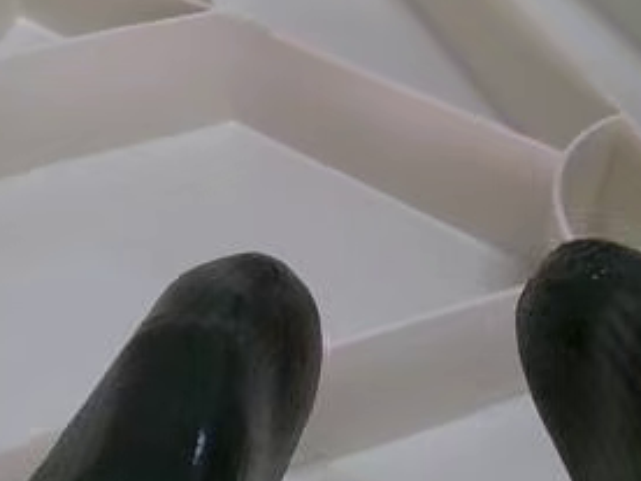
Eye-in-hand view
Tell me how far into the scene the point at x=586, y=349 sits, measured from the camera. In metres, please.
0.080 metres.
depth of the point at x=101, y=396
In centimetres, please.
7.2 centimetres.
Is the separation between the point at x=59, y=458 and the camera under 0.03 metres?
No.
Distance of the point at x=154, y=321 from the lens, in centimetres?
8.0 centimetres.
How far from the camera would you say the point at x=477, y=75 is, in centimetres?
20.2 centimetres.
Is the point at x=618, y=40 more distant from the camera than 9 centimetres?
Yes.
